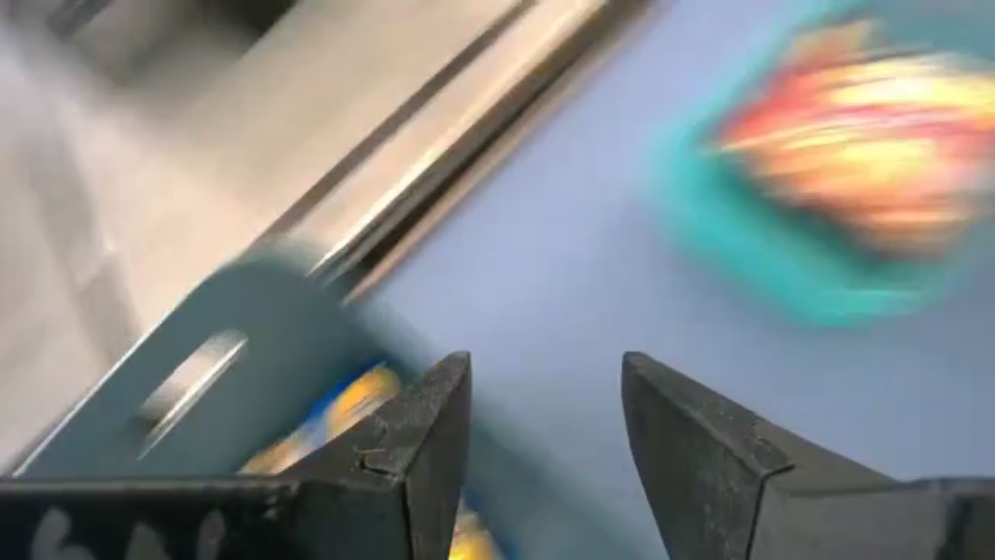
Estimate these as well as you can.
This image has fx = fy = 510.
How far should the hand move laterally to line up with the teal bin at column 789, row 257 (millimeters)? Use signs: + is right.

+138

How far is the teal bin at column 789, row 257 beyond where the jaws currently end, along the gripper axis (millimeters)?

152

